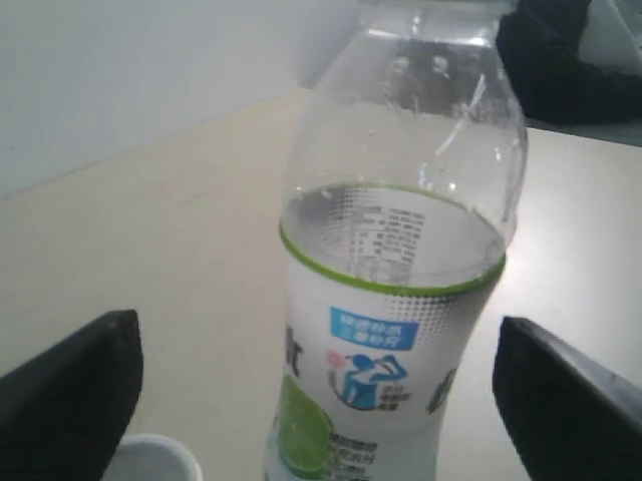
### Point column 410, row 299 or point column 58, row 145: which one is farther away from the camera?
point column 58, row 145

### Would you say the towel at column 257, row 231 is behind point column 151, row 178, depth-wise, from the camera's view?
Not visible.

